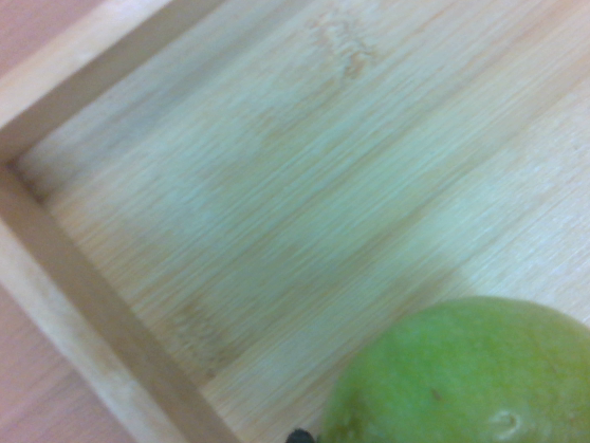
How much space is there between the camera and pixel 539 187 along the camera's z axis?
0.166m

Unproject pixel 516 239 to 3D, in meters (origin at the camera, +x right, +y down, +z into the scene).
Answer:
(0.058, 0.005, 0.166)

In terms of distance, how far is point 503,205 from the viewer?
16.6 centimetres

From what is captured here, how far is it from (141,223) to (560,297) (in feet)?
0.358

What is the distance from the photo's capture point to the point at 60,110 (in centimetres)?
14.9

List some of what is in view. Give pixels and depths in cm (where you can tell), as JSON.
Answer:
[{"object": "apple", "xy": [491, 388]}, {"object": "tray floor", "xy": [289, 166], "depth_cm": 16.2}]

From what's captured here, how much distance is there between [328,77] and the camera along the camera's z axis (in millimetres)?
163

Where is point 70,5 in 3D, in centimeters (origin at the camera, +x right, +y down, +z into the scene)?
(-5.6, -5.4, 16.3)

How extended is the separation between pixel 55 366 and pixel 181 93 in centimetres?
7.3

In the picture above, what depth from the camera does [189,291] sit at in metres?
0.161

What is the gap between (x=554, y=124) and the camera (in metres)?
0.166

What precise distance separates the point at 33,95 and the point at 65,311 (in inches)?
1.78

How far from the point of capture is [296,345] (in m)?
0.162

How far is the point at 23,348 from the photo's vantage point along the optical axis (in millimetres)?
158

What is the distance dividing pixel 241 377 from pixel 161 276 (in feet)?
0.106
